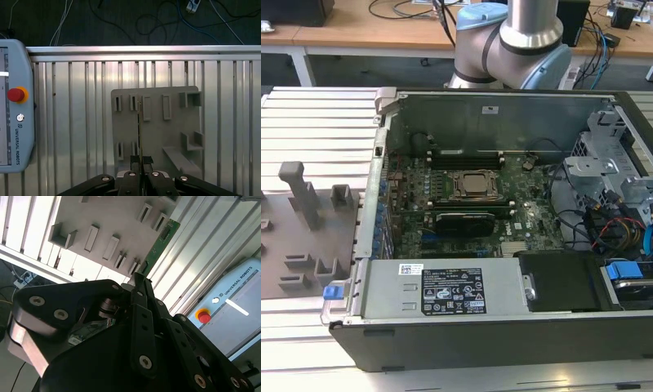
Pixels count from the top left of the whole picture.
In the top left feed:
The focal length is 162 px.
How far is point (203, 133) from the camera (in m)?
0.389
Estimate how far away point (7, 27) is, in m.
1.218
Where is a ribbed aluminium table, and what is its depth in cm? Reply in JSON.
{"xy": [73, 122], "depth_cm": 38.6}
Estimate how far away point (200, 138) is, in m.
0.353
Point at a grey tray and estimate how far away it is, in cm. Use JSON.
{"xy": [171, 130], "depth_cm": 38.0}
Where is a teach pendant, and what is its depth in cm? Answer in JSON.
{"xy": [14, 106], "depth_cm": 34.9}
